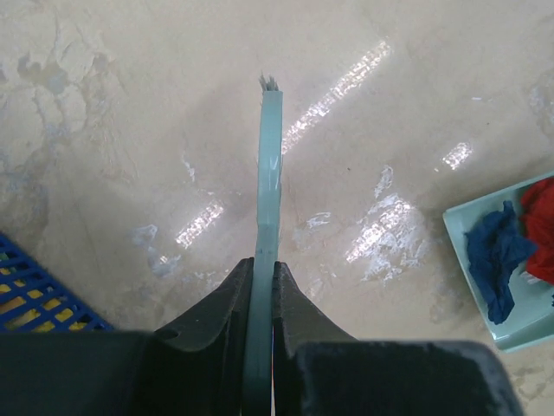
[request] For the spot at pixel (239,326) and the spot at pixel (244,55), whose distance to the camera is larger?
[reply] The spot at pixel (244,55)
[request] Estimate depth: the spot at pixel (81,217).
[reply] About 0.330 metres
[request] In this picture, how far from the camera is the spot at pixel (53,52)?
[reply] About 0.312 metres
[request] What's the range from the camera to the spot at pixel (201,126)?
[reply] About 0.322 metres
